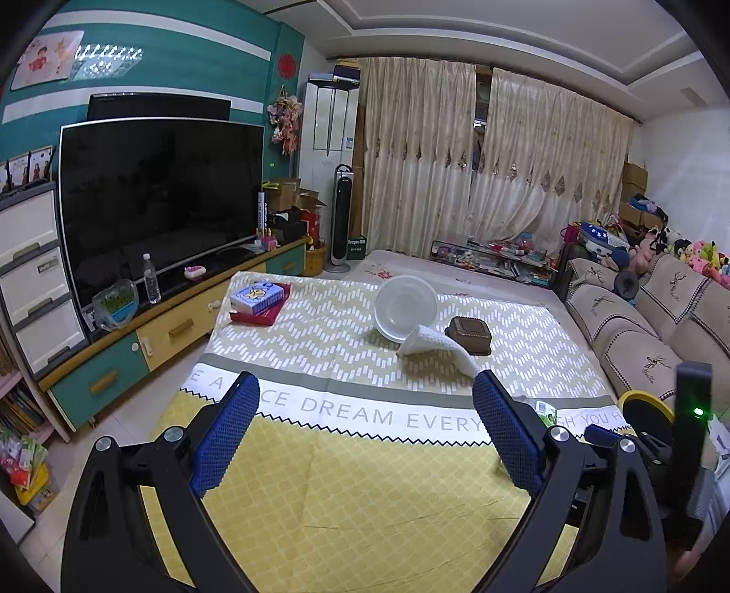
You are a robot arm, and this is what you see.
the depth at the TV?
113.3 centimetres or so.
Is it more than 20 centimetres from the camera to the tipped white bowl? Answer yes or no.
yes
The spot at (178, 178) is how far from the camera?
Looks like 119.4 centimetres.
